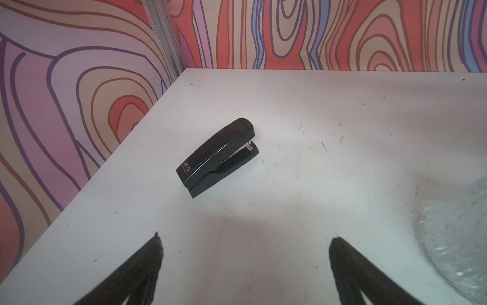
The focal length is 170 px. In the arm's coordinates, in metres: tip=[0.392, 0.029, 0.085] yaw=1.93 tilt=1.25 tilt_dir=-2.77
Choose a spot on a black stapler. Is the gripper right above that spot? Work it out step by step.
Black stapler: pixel (218, 158)
Spot straight below the gripper: (249, 276)
Error right in the picture: about -0.031 m
Error up in the picture: about 0.096 m
Picture right, in the arm's axes = (cos(yaw), sin(yaw)) = (cos(1.93), sin(1.93)) = (-0.352, 0.936)
Picture up, in the arm's axes = (-sin(yaw), cos(yaw)) = (-0.936, -0.352)
Move = error right * picture right + error up * picture up = -0.031 * (-0.352, 0.936) + 0.096 * (-0.936, -0.352) = (-0.079, -0.063) m
Target = tip + move = (0.392, 0.029) + (-0.079, -0.063) = (0.313, -0.034) m
Length of the move = sqrt((-0.079)^2 + (-0.063)^2) = 0.101 m
Lined up (within 0.02 m)? 0.101 >= 0.02, so no
